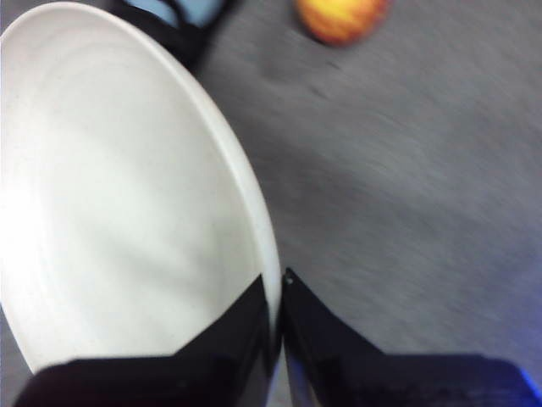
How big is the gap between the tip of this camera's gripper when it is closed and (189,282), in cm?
6.2

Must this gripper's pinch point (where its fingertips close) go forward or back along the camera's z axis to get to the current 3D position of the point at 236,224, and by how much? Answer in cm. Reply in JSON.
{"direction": "forward", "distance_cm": 1.8}

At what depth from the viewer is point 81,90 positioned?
17.6cm

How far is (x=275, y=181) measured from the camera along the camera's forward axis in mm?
328

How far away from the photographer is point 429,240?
0.28 metres

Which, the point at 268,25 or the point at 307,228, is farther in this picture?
the point at 268,25

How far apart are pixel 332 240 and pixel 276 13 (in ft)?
0.71

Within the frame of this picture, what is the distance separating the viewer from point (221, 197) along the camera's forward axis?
144mm

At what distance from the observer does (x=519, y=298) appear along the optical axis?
0.26 meters

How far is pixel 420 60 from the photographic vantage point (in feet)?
1.00

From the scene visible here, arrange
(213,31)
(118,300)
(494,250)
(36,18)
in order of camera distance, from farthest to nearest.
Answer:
(213,31) > (494,250) > (118,300) > (36,18)

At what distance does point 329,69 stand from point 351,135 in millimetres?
63

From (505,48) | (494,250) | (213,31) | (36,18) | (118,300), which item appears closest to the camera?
(36,18)

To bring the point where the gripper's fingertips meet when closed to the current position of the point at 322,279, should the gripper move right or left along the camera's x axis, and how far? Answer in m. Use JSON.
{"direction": "right", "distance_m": 0.034}

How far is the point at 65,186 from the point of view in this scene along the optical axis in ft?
0.67

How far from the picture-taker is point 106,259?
19.9 cm

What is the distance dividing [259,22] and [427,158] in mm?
202

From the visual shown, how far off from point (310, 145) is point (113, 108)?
0.18 m

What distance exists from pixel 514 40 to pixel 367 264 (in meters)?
0.20

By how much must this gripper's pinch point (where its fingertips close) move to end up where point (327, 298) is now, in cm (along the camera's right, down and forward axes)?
(3.8, 4.4, 17.6)

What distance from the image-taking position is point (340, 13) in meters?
0.28

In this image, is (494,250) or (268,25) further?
(268,25)

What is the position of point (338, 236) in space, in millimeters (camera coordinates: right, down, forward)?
(48, 25, 304)

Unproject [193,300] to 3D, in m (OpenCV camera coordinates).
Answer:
(-0.037, 0.043, 0.170)

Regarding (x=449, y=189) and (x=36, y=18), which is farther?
(x=449, y=189)

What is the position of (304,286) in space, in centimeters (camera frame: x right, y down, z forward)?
(0.8, 2.4, 11.4)
